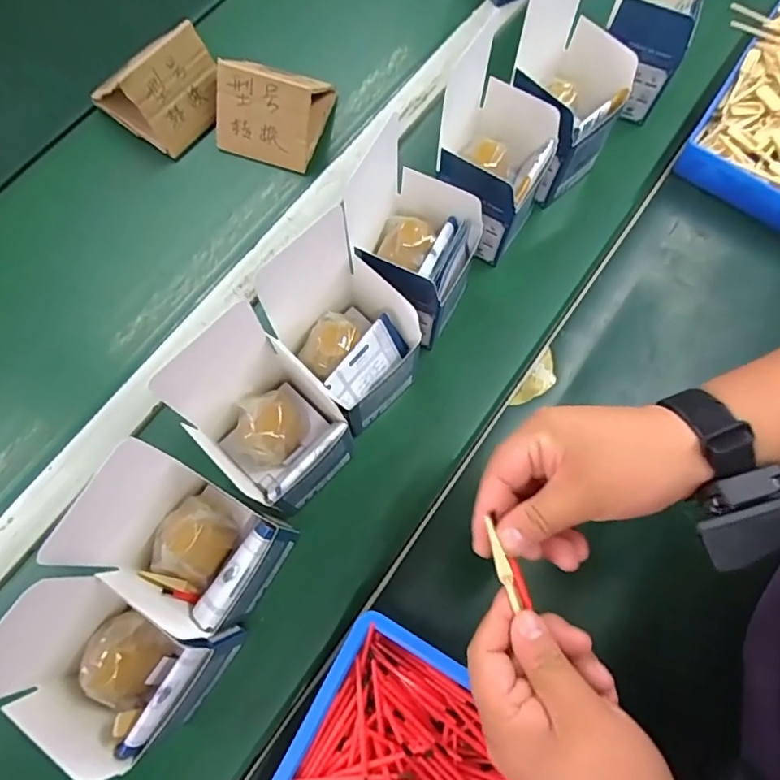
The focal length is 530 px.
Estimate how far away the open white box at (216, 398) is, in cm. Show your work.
Endpoints: (193, 341), (323, 486)
Actual size: about 15.0 cm
Size in pixels = sqrt((323 - 193)^2 + (486 - 341)^2) = 195 px
Distance = focal length * actual size / size in pixels = 530 * 15.0 / 195 = 40.8 cm
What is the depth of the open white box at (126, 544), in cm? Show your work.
Endpoints: (80, 494), (258, 599)
Actual size: about 14.2 cm
Size in pixels = sqrt((258 - 80)^2 + (599 - 494)^2) = 207 px
Distance = focal length * actual size / size in pixels = 530 * 14.2 / 207 = 36.4 cm
